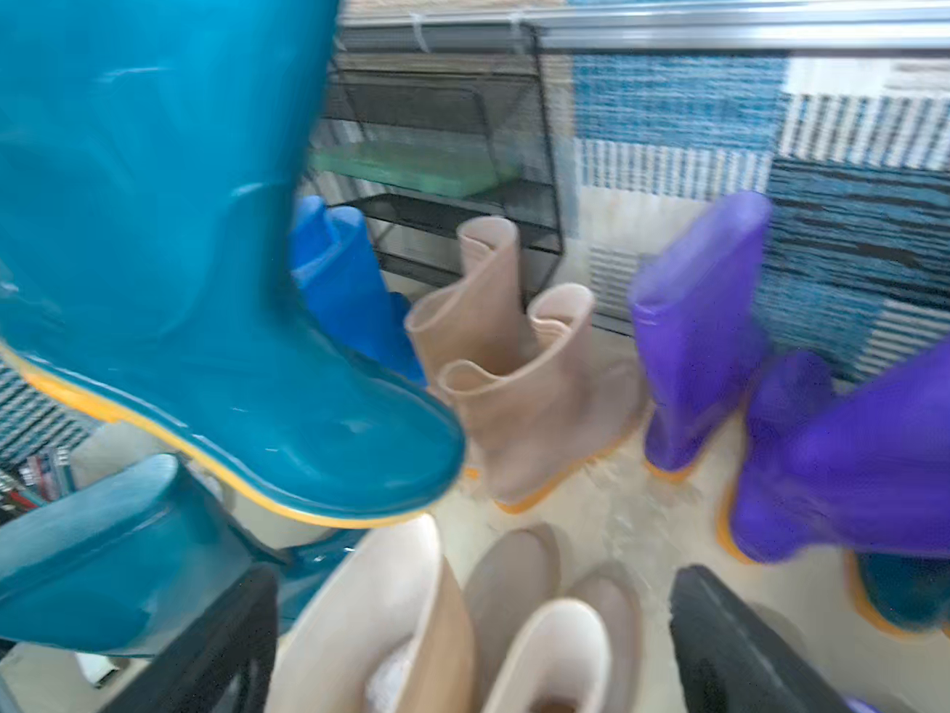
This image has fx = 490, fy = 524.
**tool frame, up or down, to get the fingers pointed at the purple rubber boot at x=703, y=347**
down

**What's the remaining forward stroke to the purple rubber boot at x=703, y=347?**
around 31.1 cm

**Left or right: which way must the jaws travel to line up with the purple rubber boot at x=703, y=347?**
right

